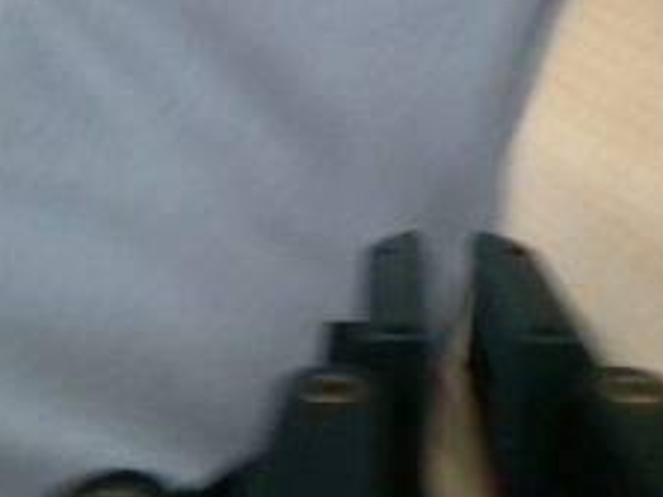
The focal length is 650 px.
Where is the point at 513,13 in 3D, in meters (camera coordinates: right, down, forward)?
(0.044, -0.057, 0.152)

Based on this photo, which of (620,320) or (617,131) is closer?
(620,320)

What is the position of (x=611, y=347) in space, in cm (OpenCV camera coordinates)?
(5.0, 1.8, 11.0)

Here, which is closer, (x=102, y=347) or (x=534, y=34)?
(x=102, y=347)

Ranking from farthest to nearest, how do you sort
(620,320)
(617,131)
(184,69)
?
(184,69) > (617,131) > (620,320)

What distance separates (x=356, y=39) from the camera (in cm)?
16.2

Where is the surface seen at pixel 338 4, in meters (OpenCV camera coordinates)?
(0.002, -0.063, 0.168)

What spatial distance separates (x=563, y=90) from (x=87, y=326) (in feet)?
0.37

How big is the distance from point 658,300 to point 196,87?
0.391ft

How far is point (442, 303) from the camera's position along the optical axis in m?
0.11

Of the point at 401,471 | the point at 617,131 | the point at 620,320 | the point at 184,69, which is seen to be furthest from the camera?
the point at 184,69

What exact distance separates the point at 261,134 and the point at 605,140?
79 millimetres

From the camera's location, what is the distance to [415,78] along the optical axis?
15.1cm

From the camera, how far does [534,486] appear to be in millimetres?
76

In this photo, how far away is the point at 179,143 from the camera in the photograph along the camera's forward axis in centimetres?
15.9

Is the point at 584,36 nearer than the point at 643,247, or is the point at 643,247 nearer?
the point at 643,247

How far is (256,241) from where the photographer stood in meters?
0.14

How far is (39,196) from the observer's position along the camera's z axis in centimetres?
16.0

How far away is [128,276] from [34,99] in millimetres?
70

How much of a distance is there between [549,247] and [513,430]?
0.175 feet

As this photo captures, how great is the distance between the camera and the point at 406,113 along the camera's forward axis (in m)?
0.14

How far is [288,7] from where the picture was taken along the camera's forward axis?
171mm

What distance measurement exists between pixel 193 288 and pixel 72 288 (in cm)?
2.6
